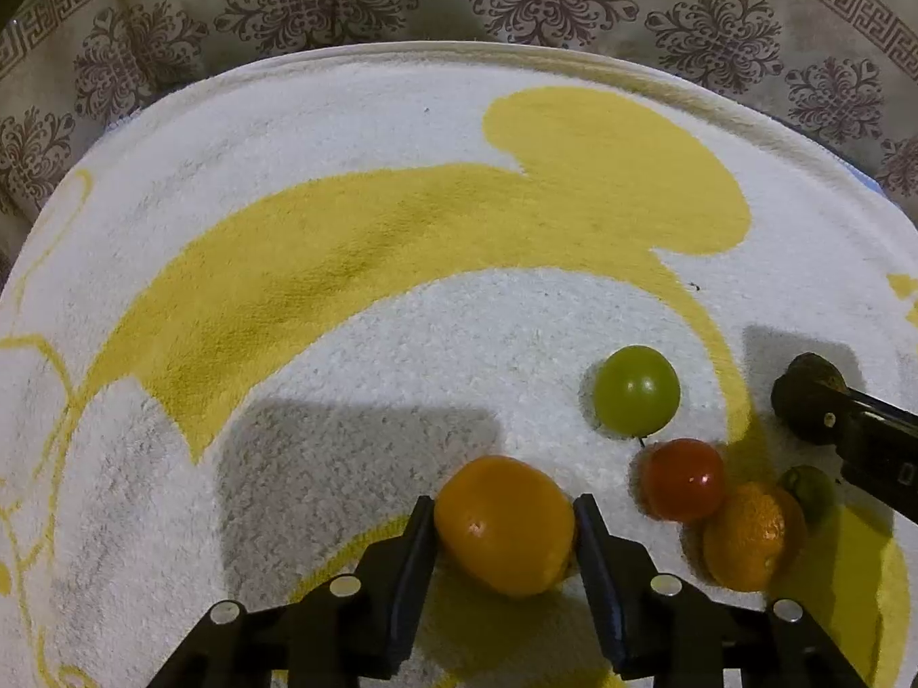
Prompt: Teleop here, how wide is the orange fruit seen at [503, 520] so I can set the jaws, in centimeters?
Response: roughly 3.8 centimeters

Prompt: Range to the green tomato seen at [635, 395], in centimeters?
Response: roughly 12.3 centimeters

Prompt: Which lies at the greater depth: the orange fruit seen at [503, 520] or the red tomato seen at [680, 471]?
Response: the red tomato

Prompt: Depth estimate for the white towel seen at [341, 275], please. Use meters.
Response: roughly 0.139 meters

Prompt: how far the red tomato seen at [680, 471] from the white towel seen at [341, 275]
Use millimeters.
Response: roughly 133 millimeters

